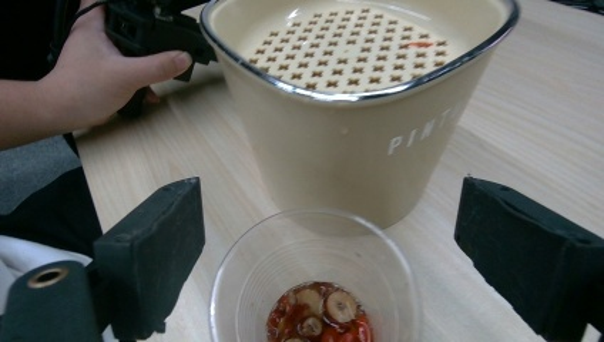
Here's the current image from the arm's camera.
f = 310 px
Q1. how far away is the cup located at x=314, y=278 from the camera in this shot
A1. Somewhere near 16.4cm.

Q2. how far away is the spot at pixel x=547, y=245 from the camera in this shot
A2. Somewhere near 6.4cm.

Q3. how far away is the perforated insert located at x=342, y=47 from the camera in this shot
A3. Somewhere near 18.6cm.

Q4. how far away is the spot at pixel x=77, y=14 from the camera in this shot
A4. Somewhere near 25.2cm.

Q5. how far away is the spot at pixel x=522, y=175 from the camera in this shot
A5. Somewhere near 24.2cm.

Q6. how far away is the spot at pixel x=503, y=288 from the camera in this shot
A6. Somewhere near 7.6cm.

